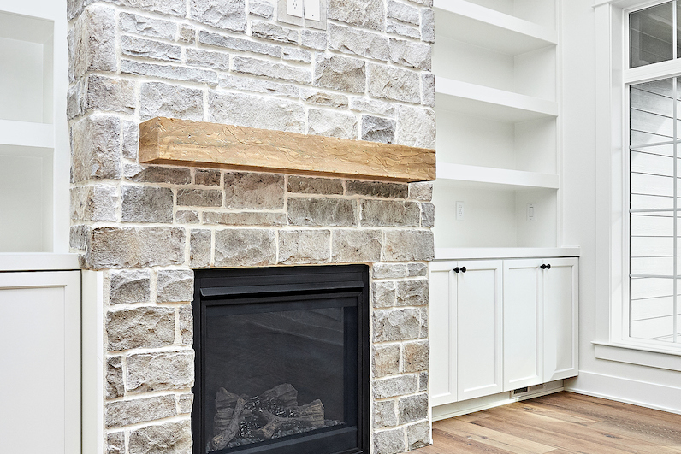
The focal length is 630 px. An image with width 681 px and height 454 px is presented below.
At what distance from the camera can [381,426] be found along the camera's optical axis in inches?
108

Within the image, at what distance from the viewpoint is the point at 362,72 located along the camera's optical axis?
8.84ft

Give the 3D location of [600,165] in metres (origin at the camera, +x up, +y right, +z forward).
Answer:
(0.38, 1.58, 3.93)

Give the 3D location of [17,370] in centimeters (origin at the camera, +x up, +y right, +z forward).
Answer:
(-47, -106, 201)

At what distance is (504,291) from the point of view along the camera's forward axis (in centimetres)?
351

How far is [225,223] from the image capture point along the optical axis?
7.47ft

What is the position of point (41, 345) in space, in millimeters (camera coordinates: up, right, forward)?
(-398, -1002, 2057)

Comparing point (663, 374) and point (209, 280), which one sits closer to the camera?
point (209, 280)

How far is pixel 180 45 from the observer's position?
2.18 m

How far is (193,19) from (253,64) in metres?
0.28

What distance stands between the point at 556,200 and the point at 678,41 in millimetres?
1132

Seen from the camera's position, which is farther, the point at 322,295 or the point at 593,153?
the point at 593,153

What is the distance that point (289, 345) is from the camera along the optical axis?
8.30ft

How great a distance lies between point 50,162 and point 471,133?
260 centimetres

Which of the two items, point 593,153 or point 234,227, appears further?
point 593,153

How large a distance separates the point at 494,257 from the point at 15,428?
96.1 inches

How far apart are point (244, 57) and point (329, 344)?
4.00ft

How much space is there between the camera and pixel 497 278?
348 centimetres

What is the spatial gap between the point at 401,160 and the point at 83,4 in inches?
51.7

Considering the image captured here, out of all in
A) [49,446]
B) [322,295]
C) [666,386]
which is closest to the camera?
[49,446]

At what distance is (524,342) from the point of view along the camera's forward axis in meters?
3.63

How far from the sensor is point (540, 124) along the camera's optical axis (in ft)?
13.8

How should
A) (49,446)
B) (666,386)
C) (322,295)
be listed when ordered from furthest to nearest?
(666,386), (322,295), (49,446)
